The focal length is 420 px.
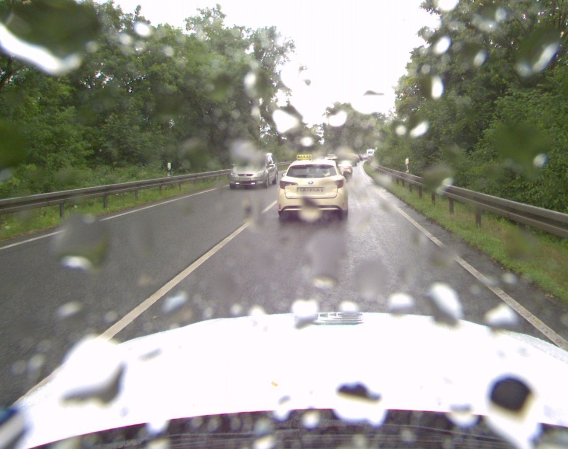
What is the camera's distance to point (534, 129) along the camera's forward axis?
9.56 metres

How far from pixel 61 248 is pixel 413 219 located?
717 centimetres

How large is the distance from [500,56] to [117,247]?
17.3 metres

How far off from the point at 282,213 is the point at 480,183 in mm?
6257

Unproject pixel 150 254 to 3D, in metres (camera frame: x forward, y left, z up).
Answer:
(6.95, 2.05, -0.42)

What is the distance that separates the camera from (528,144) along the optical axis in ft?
30.6

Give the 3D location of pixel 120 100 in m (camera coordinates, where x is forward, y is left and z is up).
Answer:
(20.99, 8.04, 6.16)

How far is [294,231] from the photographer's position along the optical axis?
9608mm

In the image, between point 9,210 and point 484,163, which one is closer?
point 9,210

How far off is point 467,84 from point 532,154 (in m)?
9.19

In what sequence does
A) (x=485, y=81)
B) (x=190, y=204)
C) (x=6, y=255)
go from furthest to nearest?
1. (x=485, y=81)
2. (x=190, y=204)
3. (x=6, y=255)

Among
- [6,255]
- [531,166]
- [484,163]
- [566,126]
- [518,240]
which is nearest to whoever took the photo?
[518,240]

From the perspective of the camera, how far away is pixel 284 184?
31.7 ft

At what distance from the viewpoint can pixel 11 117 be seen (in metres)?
13.6

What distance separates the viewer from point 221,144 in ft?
118

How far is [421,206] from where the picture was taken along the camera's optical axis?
35.5 ft

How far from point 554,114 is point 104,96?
1954 centimetres

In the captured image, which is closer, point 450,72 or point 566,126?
point 566,126

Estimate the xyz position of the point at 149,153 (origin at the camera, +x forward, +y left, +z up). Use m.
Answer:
(21.44, 6.65, 3.59)

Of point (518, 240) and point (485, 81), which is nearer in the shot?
point (518, 240)

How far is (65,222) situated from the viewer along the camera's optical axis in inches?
411

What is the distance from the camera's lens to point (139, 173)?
20.0 metres

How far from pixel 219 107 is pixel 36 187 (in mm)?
19587
